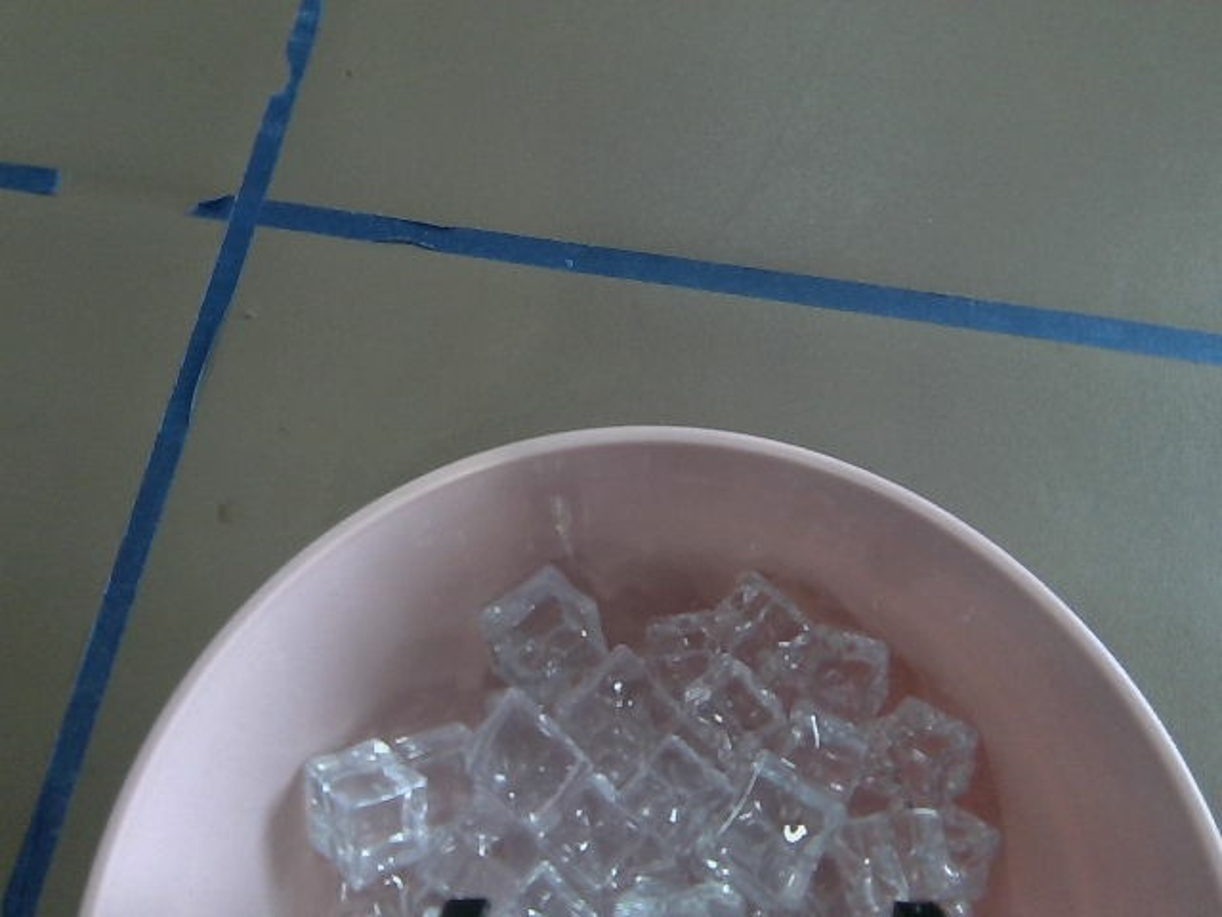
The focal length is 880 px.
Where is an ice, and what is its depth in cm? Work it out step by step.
Pixel: (541, 629)
Endpoints: (497, 669), (592, 603)
Span in pixels = sqrt((592 - 497)^2 + (669 - 603)^2) = 116 px
Actual span ≈ 2.9 cm
Distance from the camera = focal length * actual span / span in pixels = 880 * 2.9 / 116 = 22.0 cm
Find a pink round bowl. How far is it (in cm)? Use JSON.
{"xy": [358, 644], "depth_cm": 19.9}
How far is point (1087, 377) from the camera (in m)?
0.267
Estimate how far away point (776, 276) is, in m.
0.282
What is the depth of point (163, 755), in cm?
16.4
